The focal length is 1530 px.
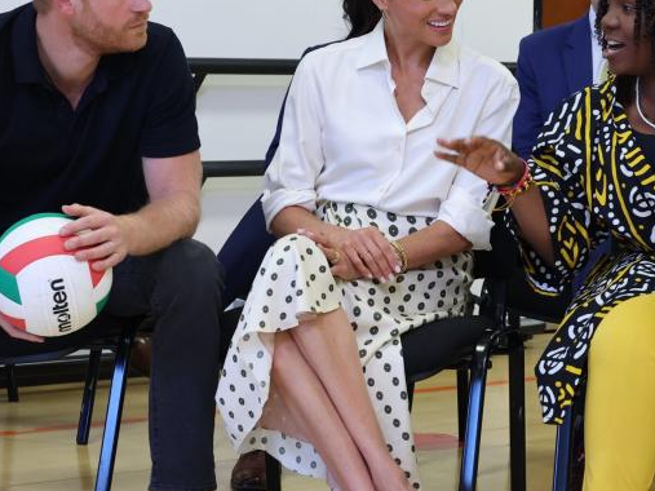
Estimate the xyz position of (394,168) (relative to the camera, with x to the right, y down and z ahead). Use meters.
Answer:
(0.14, -0.16, 3.16)

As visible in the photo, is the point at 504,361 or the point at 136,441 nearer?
the point at 136,441

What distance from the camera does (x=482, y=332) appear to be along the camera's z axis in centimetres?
298

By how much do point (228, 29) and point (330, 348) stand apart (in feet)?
8.12

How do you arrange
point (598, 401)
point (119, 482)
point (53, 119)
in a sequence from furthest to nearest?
point (119, 482) → point (53, 119) → point (598, 401)

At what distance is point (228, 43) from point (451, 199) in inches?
84.5

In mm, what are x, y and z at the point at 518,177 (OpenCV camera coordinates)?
(353, -125, 2825)

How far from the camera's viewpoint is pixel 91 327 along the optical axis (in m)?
2.98

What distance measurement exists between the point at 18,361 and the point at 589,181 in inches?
45.5

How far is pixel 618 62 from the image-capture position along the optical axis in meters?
2.80

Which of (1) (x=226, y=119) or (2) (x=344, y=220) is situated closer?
(2) (x=344, y=220)

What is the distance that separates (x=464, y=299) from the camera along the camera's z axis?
318 cm

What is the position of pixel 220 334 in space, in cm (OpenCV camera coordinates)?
(-21, 17, 298)

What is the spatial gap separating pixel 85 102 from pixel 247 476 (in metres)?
1.00

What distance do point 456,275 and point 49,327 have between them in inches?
34.2

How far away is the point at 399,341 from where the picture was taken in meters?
2.91

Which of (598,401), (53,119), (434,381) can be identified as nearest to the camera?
(598,401)

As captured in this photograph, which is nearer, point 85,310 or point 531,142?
point 85,310

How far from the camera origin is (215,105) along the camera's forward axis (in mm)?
5117

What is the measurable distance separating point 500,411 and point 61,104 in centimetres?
197

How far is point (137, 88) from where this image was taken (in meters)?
3.10

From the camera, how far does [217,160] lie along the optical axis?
16.8ft

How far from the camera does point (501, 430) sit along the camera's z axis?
4.29 metres
